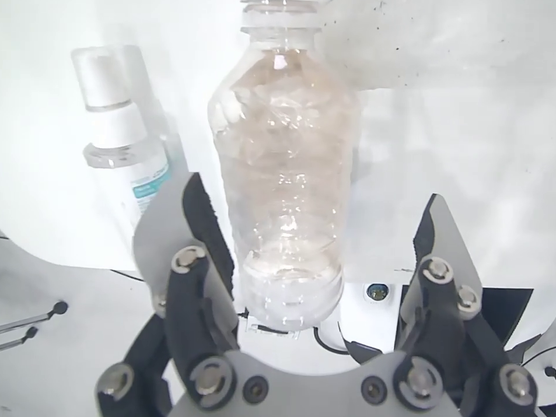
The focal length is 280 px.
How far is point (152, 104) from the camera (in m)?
0.158
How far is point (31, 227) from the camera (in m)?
0.220
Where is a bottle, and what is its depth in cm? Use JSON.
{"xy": [127, 159], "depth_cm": 14.4}
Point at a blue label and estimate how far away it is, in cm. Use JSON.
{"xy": [143, 191], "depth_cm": 15.3}
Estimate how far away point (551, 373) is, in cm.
147.1
